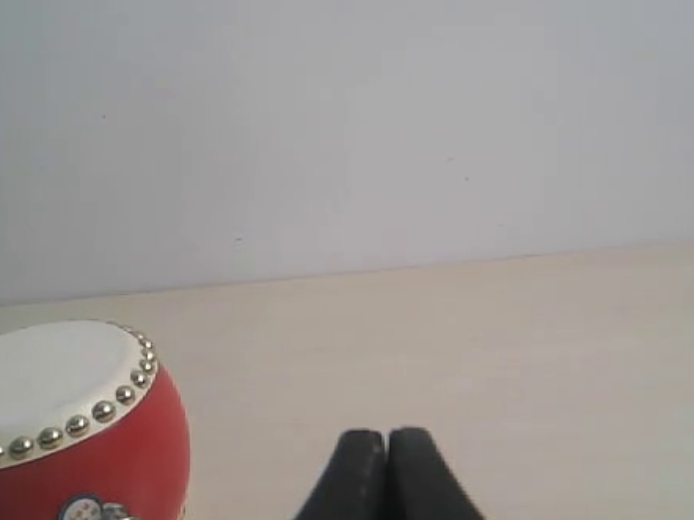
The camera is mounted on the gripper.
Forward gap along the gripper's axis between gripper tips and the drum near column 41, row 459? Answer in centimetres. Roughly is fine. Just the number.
19

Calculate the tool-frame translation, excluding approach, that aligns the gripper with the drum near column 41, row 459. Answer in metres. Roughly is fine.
left by 0.15 / down by 0.12

